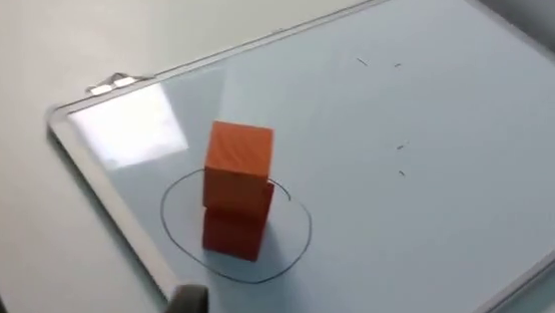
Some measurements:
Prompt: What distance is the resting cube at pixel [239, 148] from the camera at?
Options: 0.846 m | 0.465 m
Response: 0.465 m

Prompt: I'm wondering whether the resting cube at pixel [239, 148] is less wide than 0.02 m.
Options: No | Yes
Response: No

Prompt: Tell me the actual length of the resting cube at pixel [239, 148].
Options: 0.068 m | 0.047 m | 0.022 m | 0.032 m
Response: 0.068 m

